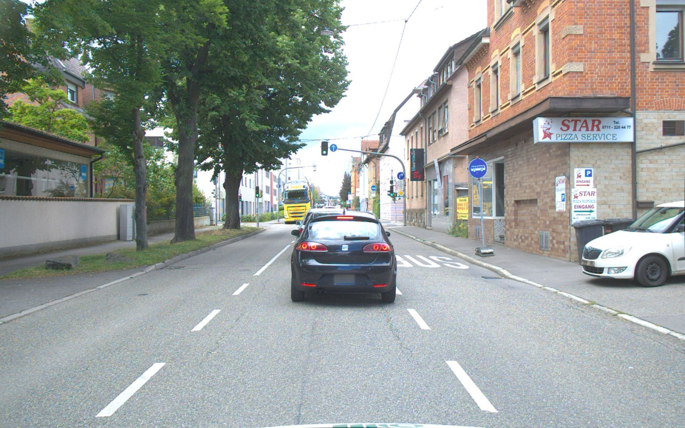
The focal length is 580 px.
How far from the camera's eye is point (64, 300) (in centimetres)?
1056

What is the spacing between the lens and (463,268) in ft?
51.3

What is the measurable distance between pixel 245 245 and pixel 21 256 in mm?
9378

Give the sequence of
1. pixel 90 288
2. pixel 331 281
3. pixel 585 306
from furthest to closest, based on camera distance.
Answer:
pixel 90 288 > pixel 585 306 > pixel 331 281

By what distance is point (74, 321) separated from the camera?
8.49 meters

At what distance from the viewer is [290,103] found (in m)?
35.8

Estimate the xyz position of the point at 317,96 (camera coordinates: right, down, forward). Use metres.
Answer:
(-1.72, -6.08, 32.30)

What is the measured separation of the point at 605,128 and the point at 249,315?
10.9m

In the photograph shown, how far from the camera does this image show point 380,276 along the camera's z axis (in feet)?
29.5

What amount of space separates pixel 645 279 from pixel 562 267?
3.44 m

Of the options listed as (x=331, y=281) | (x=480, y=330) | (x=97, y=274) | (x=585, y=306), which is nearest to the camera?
(x=480, y=330)

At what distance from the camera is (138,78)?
17237 mm

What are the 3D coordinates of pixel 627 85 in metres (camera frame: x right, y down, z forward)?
(7.31, -3.12, 15.07)

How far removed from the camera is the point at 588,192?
15013mm

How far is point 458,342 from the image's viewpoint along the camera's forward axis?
6810 mm

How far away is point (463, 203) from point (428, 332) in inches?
829

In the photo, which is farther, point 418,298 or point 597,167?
point 597,167

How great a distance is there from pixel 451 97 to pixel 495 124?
8051mm

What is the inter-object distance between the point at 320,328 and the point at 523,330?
264 centimetres

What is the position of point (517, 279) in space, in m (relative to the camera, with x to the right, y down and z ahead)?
(3.88, 1.51, 13.19)

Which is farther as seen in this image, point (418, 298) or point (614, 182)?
point (614, 182)

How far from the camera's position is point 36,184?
93.4 ft

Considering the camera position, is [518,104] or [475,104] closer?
[518,104]
